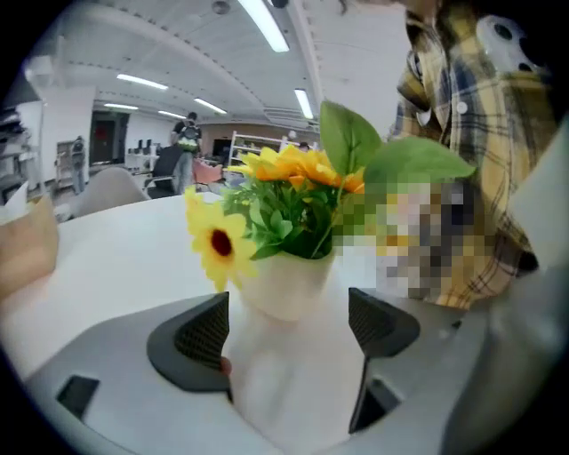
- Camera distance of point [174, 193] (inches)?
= 48.7
